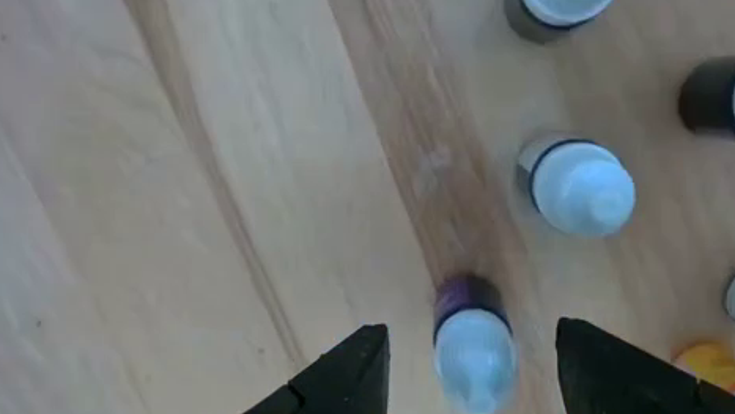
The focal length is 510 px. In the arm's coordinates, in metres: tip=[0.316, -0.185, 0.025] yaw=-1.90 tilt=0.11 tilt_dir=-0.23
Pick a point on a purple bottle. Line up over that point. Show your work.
Purple bottle: pixel (469, 348)
Spot straight below the gripper: (470, 333)
Offset right in the image ≈ 0.000 m
Offset up in the image ≈ 0.000 m
Image right, in the arm's axes = (cos(yaw), sin(yaw)) = (cos(-1.90), sin(-1.90)) = (-0.323, -0.946)
Image up, in the arm's axes = (-sin(yaw), cos(yaw)) = (0.946, -0.323)
Move = offset right × image right + offset up × image up = 0.000 × (-0.323, -0.946) + 0.000 × (0.946, -0.323) = (0.000, 0.000) m
Goal = tip + move = (0.316, -0.185) + (0.000, 0.000) = (0.316, -0.185) m
Distance to move = √(0.000² + 0.000²) = 0.000 m
Already lined up (within 0.02 m)? 0.000 < 0.02, so yes
